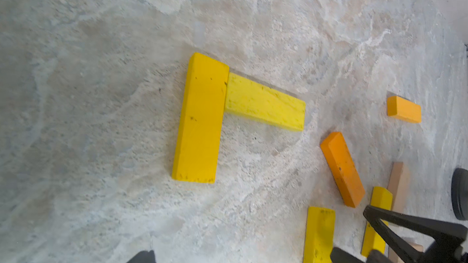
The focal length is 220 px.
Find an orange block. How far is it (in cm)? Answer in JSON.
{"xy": [334, 148], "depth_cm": 24.5}
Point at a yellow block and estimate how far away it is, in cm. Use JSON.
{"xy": [208, 72], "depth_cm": 16.4}
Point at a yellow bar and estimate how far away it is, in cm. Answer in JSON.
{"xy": [321, 218], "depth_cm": 22.4}
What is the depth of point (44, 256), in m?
0.12
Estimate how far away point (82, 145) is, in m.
0.13
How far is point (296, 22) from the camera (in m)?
0.24
